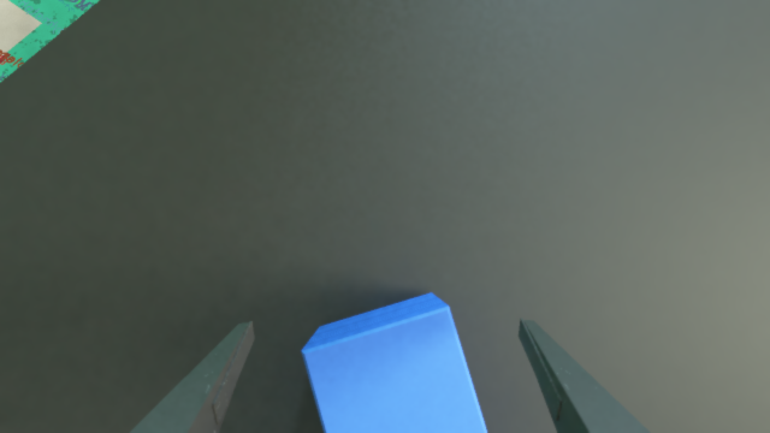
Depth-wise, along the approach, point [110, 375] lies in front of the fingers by 4.7cm.
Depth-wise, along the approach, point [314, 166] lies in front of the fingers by 9.8cm.
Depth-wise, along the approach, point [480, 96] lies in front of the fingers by 11.7cm.
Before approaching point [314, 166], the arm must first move 3.8cm to the left and 3.2cm up.
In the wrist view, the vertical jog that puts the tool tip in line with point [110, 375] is 6.5cm down.
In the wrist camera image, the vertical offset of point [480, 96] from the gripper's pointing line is 6.6cm up.
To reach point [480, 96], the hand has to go right.
